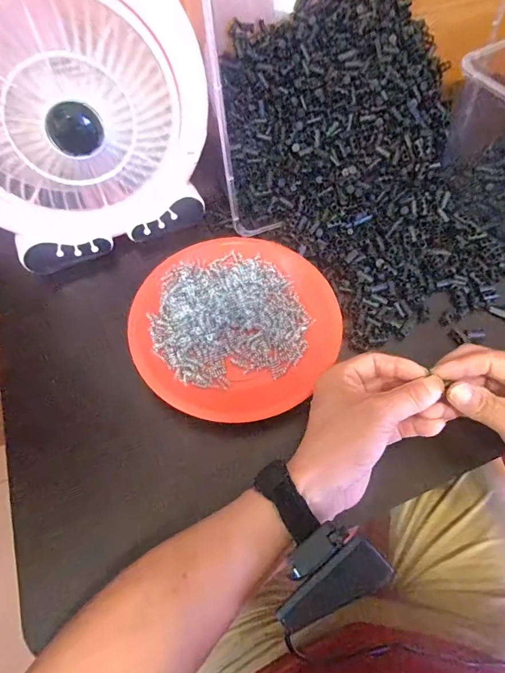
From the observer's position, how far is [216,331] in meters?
0.366

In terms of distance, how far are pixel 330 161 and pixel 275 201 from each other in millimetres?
77

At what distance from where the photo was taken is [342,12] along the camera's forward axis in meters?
0.411

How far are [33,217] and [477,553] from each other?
0.595 metres

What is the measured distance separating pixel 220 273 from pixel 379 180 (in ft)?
0.694

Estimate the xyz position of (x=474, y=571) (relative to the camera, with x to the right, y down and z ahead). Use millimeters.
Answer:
(248, 262, 418)

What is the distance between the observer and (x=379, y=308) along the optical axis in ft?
1.264

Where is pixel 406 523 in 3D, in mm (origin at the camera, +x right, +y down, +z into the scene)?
(197, 240, 482)

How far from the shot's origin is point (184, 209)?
0.416 m

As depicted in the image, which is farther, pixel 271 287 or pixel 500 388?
pixel 271 287

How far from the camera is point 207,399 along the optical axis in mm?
331

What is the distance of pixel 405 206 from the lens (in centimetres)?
42.9

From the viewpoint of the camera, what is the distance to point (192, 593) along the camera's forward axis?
0.759 ft

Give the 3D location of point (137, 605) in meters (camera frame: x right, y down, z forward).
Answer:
(-0.073, 0.171, 0.238)

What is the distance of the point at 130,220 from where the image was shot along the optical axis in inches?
16.16

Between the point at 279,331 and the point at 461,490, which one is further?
the point at 461,490

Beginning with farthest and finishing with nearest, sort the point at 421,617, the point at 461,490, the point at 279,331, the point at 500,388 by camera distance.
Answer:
1. the point at 461,490
2. the point at 421,617
3. the point at 279,331
4. the point at 500,388

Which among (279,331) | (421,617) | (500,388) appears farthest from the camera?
(421,617)

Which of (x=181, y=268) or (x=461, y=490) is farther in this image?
(x=461, y=490)

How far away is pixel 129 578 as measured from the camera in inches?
9.53

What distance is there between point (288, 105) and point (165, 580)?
18.14 inches

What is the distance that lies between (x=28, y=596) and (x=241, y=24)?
0.558 m

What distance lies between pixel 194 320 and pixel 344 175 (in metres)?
0.234
